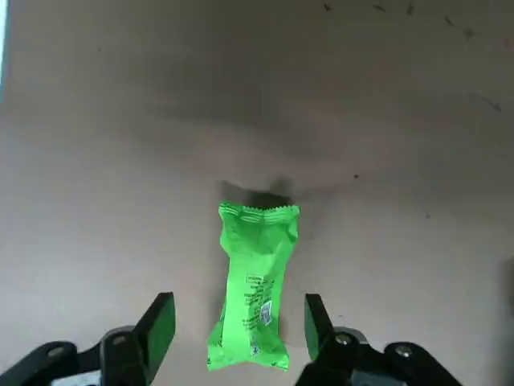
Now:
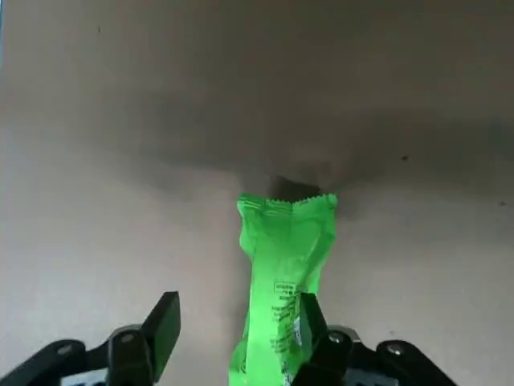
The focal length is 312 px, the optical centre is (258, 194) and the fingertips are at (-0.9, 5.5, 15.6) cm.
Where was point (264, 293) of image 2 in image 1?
[238, 283]
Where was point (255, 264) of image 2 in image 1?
[232, 260]
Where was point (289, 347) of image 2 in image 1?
[256, 325]
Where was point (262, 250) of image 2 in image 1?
[237, 249]
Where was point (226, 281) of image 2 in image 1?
[205, 272]
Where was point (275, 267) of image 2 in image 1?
[248, 262]
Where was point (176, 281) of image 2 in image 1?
[162, 275]
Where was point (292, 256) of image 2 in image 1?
[262, 254]
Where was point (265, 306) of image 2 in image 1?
[239, 294]
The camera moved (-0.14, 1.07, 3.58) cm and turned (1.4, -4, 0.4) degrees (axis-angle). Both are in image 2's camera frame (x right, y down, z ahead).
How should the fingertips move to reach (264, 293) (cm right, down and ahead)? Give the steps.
Same point in image 1: (238, 283)
Lens distortion: small
Without the rotation = (238, 283) rotated by (-1.4, 4, -0.4) degrees = (260, 291)
Disparity in x = 260 - 264 = -4 px, too small to triangulate
Depth by eye: about 14.5 cm
Right of the camera = (x - centre x) * depth / focal length = (264 - 258) * 14.5 / 312 = 0.3 cm
Down from the camera = (y - centre y) * depth / focal length = (293 - 194) * 14.5 / 312 = 4.6 cm
Offset = (right, down, depth) - fingertips = (0.3, 4.6, 14.5) - (-0.9, 5.5, 15.6) = (1.2, -0.9, -1.1) cm
Would closing now pinch that exact spot? yes
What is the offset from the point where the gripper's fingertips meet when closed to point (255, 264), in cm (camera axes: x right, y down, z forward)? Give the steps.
Same point in image 1: (232, 260)
Lens distortion: small
Without the rotation = (232, 260) rotated by (-1.4, 4, -0.4) degrees = (254, 268)
Disparity in y = 268 - 264 = 4 px, too small to triangulate
Depth by eye: about 14.4 cm
Right of the camera = (x - centre x) * depth / focal length = (255 - 258) * 14.4 / 312 = -0.1 cm
Down from the camera = (y - centre y) * depth / focal length = (264 - 194) * 14.4 / 312 = 3.2 cm
Offset = (right, down, depth) - fingertips = (-0.1, 3.2, 14.4) - (-0.9, 5.5, 15.6) = (0.8, -2.3, -1.2) cm
Would closing now pinch that exact spot? no
